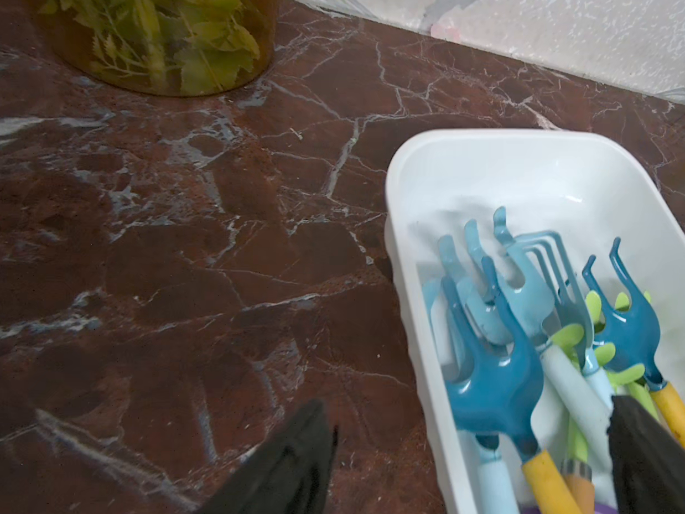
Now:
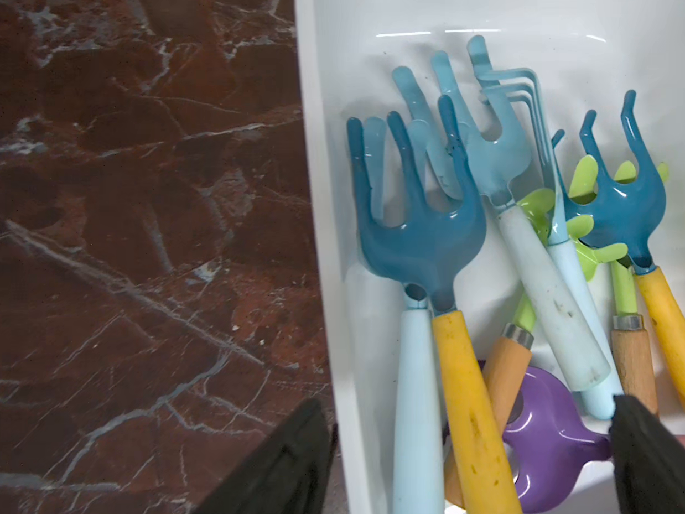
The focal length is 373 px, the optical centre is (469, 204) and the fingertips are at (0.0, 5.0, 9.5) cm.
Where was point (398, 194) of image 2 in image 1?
[458, 347]
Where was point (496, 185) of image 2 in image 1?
[532, 328]
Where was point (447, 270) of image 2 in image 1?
[521, 413]
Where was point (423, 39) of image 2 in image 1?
[451, 208]
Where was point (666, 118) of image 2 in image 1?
[636, 256]
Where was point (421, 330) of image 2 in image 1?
[504, 481]
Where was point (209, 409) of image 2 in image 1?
out of view
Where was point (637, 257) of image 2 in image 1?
[649, 375]
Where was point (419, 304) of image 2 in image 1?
[495, 454]
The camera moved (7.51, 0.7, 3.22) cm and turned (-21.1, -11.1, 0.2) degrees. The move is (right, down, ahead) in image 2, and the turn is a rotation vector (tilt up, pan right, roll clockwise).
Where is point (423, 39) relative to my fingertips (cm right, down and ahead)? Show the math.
In image 1: (451, 208)
Lens distortion: small
Corrected for the turn = (451, 208) rotated by (21.1, 11.1, -0.2) degrees = (526, 63)
Shift in x = 526 − 423 = 103 px
Pixels from centre = 526 − 469 = 57 px
Depth = (focal length × move right − pixels from centre × move ahead) / shift = (373 × 7.51 − 57 × 3.22) / 103 = (2801.23 − 183.54) / 103 = 2617.69 / 103 = 25.4 cm
Right of the camera ≈ -3.1 cm
Down from the camera ≈ -10.6 cm
From the fingertips = (right, down, depth) − fingertips = (-3.1, -10.6, 25.4) − (0.0, 5.0, 9.5) = (-3.1, -15.6, 15.9) cm
If I closed now, would that point be between the fingertips? no
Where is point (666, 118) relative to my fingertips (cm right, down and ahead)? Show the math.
In image 1: (636, 256)
Lens distortion: small
Corrected for the turn = (636, 256) rotated by (21.1, 11.1, -0.2) degrees = (737, 113)
Shift in x = 737 − 666 = 71 px
Pixels from centre = 737 − 469 = 268 px
Depth = (focal length × move right − pixels from centre × move ahead) / shift = (373 × 7.51 − 268 × 3.22) / 71 = (2801.23 − 862.96) / 71 = 1938.27 / 71 = 27.3 cm
Right of the camera ≈ 14.5 cm
Down from the camera ≈ -6.0 cm
From the fingertips = (right, down, depth) − fingertips = (14.5, -6.0, 27.3) − (0.0, 5.0, 9.5) = (14.5, -11.0, 17.8) cm
If I closed now, would that point be between the fingertips? no
